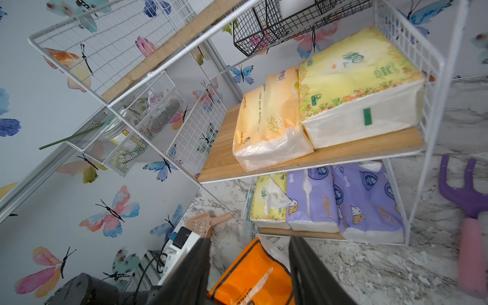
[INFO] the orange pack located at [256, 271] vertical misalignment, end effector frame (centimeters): 15.5 down
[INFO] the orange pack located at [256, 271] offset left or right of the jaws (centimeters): 1.4 to the right
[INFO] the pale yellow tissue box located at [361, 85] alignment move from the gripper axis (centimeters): 10.2 to the right / 6.9 up
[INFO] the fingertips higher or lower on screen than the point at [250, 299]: higher
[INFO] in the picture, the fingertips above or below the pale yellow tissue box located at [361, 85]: below
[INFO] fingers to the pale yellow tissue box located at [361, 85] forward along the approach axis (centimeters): 9.8
